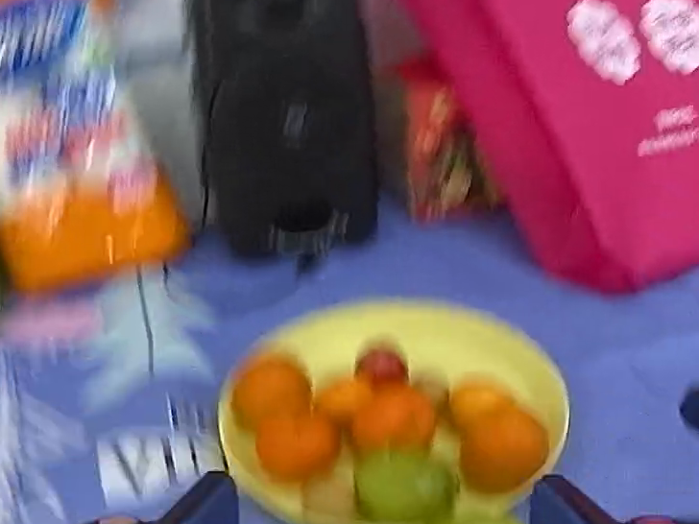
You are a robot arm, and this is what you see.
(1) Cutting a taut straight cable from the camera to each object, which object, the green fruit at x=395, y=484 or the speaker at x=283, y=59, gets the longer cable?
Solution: The speaker.
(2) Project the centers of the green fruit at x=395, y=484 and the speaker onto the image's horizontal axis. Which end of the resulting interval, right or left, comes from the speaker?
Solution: Left.
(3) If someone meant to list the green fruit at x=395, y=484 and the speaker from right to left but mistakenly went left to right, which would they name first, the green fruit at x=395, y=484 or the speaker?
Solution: The speaker.
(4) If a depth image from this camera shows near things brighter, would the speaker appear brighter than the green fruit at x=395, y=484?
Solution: No.
